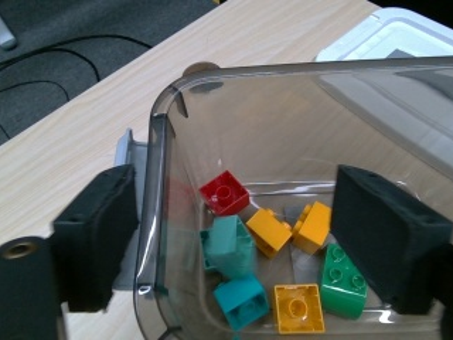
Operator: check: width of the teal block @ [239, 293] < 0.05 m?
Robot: yes
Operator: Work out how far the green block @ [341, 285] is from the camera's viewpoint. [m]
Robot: 0.223 m
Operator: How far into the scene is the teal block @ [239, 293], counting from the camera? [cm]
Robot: 21.6 cm
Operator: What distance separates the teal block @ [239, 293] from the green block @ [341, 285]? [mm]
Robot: 76 mm
